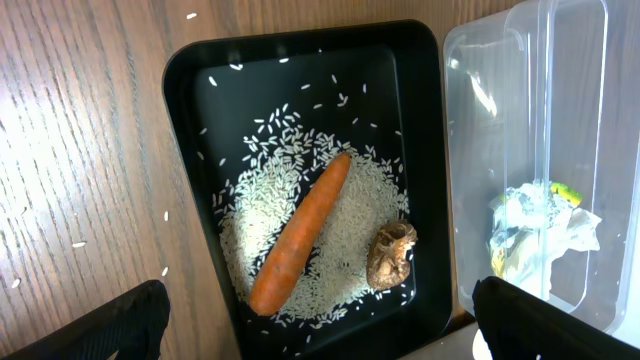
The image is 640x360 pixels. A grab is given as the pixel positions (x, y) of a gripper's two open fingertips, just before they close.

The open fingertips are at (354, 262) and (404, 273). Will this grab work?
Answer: Yes

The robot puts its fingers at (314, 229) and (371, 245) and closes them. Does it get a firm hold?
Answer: No

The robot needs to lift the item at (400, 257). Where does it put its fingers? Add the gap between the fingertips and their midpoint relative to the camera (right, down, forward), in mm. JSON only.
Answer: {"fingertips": [[357, 249], [411, 253]], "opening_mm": 60, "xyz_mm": [57, 63, 291]}

